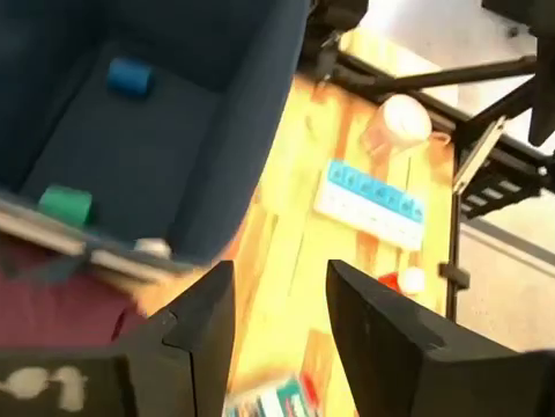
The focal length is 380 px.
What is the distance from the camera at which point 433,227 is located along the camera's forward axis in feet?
2.28

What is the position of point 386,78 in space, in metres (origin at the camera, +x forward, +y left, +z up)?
(0.720, -0.204, 0.245)

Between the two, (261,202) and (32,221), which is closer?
(32,221)

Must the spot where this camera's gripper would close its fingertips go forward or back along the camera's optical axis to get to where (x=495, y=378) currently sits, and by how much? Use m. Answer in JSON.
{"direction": "back", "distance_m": 0.063}

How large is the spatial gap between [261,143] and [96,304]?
243mm

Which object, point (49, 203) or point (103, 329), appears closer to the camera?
point (103, 329)

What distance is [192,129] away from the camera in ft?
1.89

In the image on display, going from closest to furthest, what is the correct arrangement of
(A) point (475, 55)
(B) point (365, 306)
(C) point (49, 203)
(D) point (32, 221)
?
(B) point (365, 306), (D) point (32, 221), (C) point (49, 203), (A) point (475, 55)

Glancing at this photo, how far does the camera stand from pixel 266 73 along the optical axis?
0.40m

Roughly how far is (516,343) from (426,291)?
156.3 centimetres

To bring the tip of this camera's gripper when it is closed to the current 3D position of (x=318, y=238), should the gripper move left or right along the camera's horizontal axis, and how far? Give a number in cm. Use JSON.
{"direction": "right", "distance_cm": 6.1}

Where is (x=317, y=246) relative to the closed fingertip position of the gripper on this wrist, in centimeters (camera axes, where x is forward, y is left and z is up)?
(48.0, -5.9, -3.9)

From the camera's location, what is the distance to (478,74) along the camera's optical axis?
2.124 feet

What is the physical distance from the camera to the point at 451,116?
799 mm

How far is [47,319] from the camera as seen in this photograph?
0.34 metres

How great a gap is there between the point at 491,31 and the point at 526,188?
2.61 m

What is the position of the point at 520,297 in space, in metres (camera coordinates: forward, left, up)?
(1.953, -1.221, -0.446)

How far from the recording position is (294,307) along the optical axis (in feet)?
1.77

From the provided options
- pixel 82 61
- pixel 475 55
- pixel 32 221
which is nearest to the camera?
pixel 32 221

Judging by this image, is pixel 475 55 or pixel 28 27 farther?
pixel 475 55

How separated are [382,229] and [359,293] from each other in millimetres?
548

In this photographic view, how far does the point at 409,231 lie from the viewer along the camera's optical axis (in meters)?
0.63

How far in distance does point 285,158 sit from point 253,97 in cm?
22.7

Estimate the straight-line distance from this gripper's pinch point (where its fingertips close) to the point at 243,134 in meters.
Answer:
0.29

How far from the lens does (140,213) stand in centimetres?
49.7

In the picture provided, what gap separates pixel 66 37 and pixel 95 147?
5.56 inches

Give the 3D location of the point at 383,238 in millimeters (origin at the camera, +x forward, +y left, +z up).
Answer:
(620, -170, -48)
